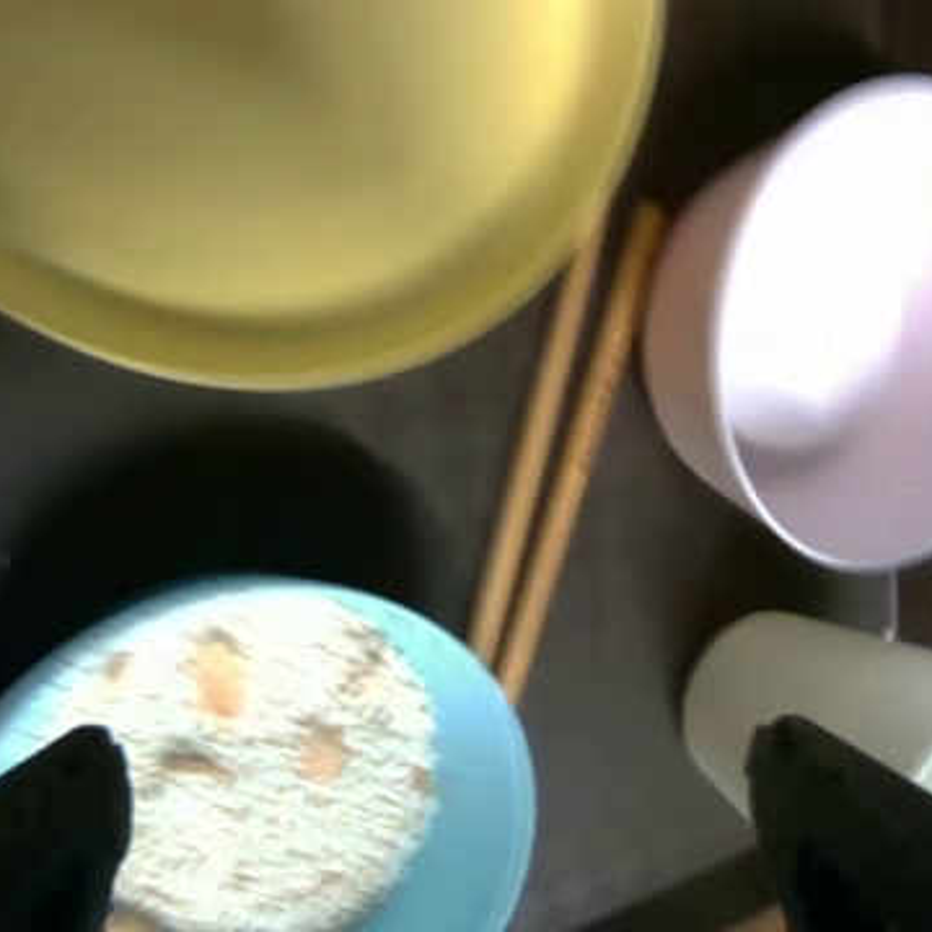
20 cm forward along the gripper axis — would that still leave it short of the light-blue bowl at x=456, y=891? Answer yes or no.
No

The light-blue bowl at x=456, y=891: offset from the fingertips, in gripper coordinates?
Right by 0.7 cm; down by 11.8 cm; forward by 7.3 cm

